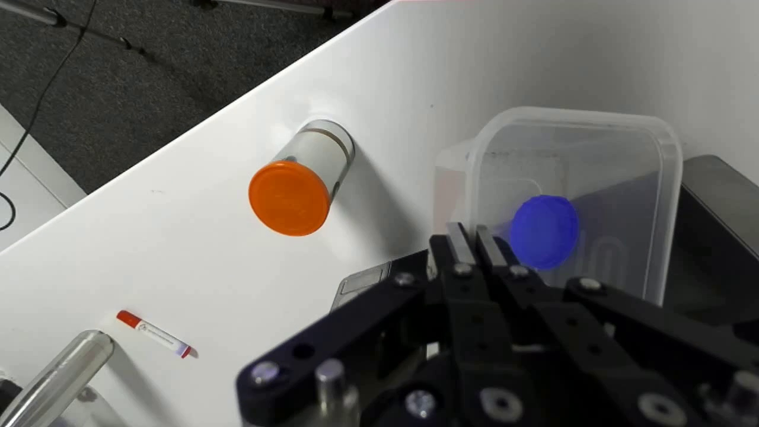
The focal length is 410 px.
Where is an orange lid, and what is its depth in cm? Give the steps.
Location: (288, 194)
Opposite edges: (250, 182), (327, 213)
Size in the image = sqrt((327 - 250)**2 + (213 - 182)**2) = 83 px
Real size ~ 7.5 cm
Depth = focal length * real size / size in the image = 410 * 7.5 / 83 = 37.0 cm
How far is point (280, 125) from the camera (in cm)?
48.0
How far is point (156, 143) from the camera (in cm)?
160.1
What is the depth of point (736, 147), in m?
0.401
